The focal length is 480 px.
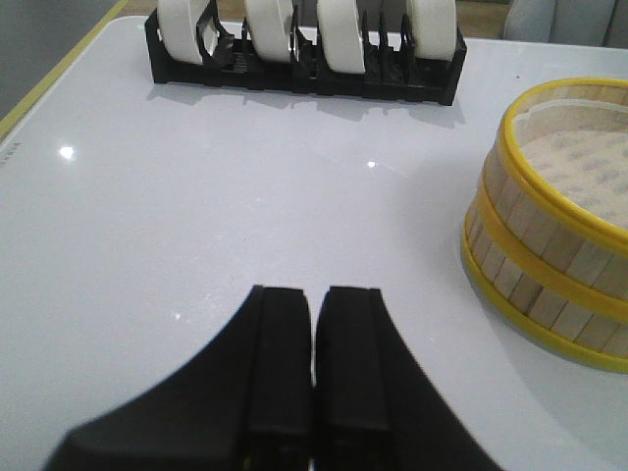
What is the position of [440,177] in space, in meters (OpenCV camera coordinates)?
(0.141, -0.041, 0.540)

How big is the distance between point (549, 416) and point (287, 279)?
0.22 metres

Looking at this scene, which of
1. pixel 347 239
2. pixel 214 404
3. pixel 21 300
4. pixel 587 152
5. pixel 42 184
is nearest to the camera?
pixel 214 404

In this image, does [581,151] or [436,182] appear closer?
[581,151]

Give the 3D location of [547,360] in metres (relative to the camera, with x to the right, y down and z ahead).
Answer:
(0.180, 0.114, 0.376)

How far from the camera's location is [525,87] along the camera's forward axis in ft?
2.33

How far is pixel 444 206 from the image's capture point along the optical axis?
1.654ft

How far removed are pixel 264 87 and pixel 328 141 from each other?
140 mm

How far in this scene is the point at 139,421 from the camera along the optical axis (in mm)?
65

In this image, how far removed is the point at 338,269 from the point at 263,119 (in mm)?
258

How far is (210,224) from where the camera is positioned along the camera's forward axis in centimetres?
46.5

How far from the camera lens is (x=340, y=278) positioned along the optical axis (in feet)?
1.39

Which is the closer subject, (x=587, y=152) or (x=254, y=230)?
(x=587, y=152)

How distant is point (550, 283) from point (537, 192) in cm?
6.9

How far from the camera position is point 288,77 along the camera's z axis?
0.64 m

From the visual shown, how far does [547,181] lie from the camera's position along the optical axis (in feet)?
1.11

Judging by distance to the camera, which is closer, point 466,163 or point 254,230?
point 254,230

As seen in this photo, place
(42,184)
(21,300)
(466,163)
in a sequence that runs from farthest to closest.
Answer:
(466,163) > (42,184) > (21,300)

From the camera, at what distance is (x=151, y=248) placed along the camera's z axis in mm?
437

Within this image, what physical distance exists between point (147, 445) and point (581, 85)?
15.37 inches

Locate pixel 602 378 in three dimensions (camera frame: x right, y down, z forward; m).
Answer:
(0.218, 0.125, 0.367)

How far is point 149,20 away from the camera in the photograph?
61.5cm

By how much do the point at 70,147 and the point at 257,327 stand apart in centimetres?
52.1
